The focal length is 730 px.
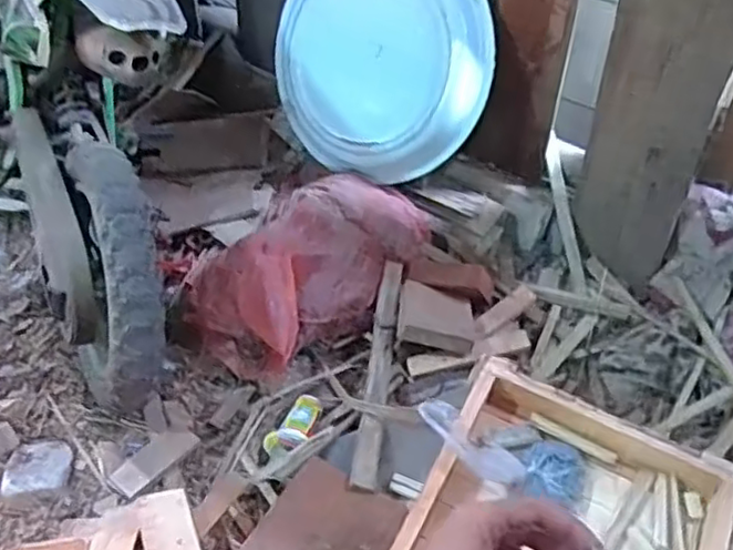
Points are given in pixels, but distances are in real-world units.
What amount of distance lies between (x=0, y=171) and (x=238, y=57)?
1.780 ft

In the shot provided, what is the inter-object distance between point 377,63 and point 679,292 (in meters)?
0.588

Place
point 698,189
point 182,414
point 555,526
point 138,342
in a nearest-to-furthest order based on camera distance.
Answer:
point 555,526 → point 138,342 → point 182,414 → point 698,189

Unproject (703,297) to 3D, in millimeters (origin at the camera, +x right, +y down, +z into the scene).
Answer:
(513, 36, 1124)

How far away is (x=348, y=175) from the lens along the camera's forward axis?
47.95 inches

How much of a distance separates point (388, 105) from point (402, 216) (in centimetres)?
17.4

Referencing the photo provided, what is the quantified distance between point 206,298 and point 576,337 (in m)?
0.558

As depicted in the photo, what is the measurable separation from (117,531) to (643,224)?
2.881 ft

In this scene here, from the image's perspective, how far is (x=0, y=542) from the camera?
0.875 metres

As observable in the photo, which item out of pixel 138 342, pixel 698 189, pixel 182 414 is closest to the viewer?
pixel 138 342

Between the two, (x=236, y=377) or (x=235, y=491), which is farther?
(x=236, y=377)

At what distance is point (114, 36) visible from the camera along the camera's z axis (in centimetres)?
72.1

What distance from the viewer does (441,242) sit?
1235 millimetres

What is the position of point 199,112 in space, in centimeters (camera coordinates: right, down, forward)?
(-33.1, -31.9, 145.6)

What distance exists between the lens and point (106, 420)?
1.010 meters

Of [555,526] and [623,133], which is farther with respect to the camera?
[623,133]

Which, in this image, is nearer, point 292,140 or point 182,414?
point 182,414

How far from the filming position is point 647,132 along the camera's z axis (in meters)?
1.075

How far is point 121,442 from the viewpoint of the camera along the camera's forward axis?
985 millimetres

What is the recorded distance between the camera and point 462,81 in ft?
3.672

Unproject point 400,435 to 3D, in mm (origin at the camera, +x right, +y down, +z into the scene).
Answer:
(45, 216, 966)

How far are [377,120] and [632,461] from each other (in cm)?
70.9

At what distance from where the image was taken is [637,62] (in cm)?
102.0
